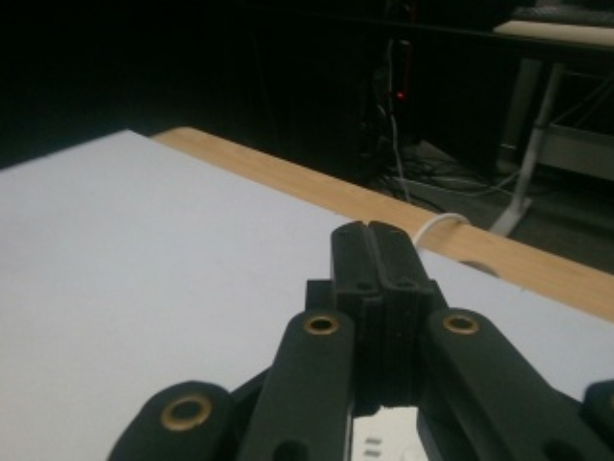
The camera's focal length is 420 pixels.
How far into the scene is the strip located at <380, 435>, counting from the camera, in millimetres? approx. 217mm
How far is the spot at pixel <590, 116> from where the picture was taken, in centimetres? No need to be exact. approx. 162cm
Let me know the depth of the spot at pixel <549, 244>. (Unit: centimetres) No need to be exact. approx. 154cm
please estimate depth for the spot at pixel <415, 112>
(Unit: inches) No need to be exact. approx. 81in
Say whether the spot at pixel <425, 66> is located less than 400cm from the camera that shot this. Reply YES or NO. YES
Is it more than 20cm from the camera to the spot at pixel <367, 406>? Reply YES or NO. NO
